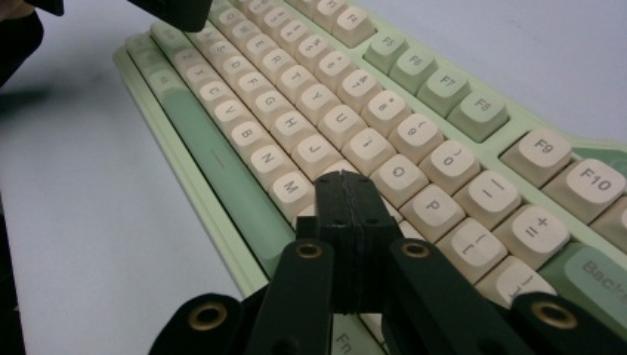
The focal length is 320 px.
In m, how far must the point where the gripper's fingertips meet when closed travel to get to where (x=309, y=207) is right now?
0.020

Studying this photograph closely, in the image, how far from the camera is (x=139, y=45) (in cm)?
20.6

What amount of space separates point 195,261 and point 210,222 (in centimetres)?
2.7

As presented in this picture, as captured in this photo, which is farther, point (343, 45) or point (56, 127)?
point (56, 127)

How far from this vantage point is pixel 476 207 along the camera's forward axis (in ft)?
0.385

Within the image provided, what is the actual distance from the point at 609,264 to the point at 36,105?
33.0cm

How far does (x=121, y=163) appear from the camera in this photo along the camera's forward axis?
7.58 inches

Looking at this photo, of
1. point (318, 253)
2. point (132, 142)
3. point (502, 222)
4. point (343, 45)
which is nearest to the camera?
point (318, 253)

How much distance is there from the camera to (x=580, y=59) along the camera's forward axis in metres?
0.189

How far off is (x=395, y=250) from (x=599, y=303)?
0.253 ft

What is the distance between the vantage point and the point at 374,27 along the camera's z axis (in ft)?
0.589

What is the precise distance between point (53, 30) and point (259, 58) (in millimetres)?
231

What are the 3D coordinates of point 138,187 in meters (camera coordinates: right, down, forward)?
(-0.099, 0.006, 0.182)

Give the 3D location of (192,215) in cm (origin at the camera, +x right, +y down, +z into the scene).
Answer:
(-6.3, 2.0, 16.8)

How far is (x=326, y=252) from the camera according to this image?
0.227ft

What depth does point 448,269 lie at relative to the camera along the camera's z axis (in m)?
0.061

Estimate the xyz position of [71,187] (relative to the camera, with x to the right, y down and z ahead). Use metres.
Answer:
(-0.142, 0.006, 0.188)

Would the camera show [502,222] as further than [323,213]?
Yes

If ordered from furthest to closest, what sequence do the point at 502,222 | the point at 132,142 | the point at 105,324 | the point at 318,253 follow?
the point at 132,142, the point at 105,324, the point at 502,222, the point at 318,253

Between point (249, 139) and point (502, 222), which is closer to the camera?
point (502, 222)

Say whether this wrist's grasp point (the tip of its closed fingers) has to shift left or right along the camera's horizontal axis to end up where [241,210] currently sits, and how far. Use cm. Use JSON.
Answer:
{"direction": "left", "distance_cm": 3.9}

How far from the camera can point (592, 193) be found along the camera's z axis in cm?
10.9

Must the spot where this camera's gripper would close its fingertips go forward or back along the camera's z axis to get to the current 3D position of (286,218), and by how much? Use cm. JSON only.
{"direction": "forward", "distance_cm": 2.0}

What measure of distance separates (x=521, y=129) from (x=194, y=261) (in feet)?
0.518

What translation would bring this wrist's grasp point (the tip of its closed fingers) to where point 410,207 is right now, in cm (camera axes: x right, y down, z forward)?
(2.8, 0.5, 1.1)

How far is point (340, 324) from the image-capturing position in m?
0.095

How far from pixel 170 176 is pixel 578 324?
18.2 centimetres
